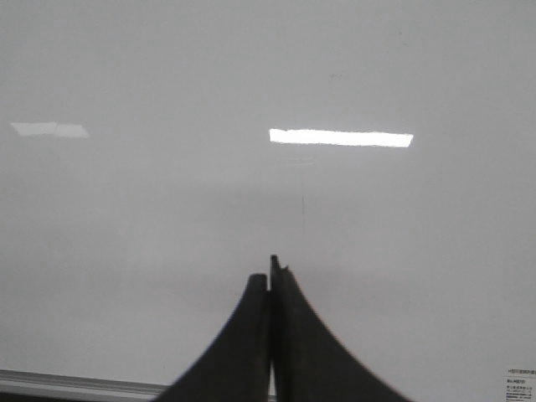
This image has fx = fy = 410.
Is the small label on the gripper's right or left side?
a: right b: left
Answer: a
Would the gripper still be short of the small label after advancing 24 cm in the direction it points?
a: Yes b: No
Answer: b
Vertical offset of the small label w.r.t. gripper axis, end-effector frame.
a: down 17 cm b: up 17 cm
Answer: a
